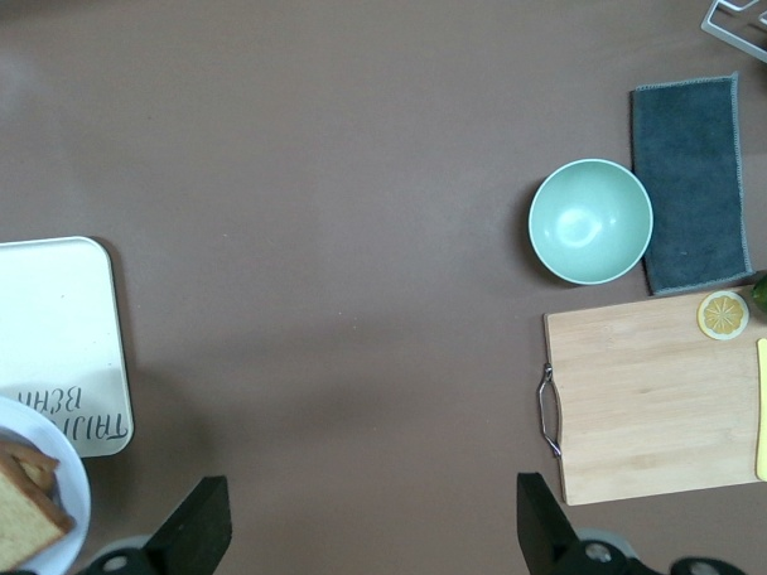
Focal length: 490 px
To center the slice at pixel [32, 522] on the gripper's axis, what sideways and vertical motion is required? left: 0.318 metres; down: 0.163 metres
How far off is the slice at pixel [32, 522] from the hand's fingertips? roughly 0.437 metres
